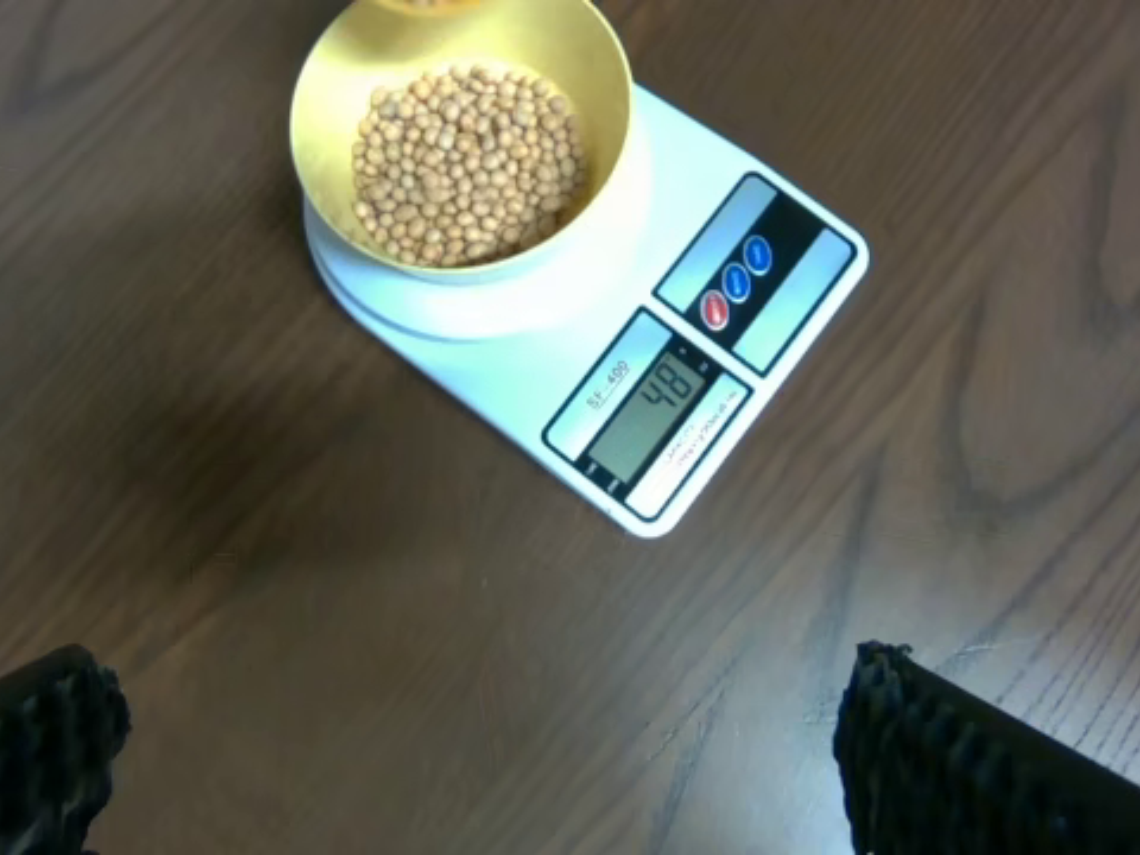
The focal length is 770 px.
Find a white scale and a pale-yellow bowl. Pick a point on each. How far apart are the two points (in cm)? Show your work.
White scale: at (618, 355), depth ≈ 30.3 cm
Pale-yellow bowl: at (545, 36), depth ≈ 28.7 cm
Offset in the image plane ≈ 12.1 cm
Depth offset = 30.3 - 28.7 = 1.6 cm
Straight-line distance = √(offset in the image plane² + depth offset²) = √(12.1² + 1.6²) = 12.2 cm
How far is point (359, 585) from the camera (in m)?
0.315
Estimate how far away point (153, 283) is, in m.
0.356
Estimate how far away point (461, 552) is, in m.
0.314
